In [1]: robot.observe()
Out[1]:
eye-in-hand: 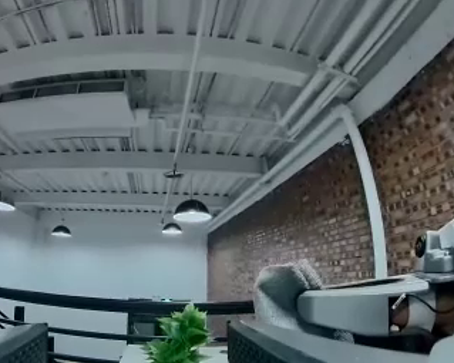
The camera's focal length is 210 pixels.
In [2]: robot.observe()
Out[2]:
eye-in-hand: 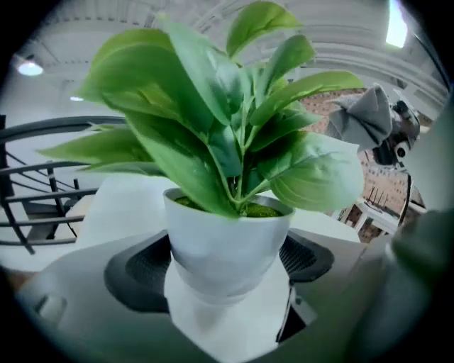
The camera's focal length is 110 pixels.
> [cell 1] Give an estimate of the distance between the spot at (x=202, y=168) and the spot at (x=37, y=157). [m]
The spot at (x=202, y=168) and the spot at (x=37, y=157) sit about 2.80 m from each other.
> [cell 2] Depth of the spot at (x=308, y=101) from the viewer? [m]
From the lens, the spot at (x=308, y=101) is about 1.27 m away.
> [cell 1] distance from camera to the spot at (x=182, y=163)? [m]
The distance from the camera to the spot at (x=182, y=163) comes out to 3.43 m.
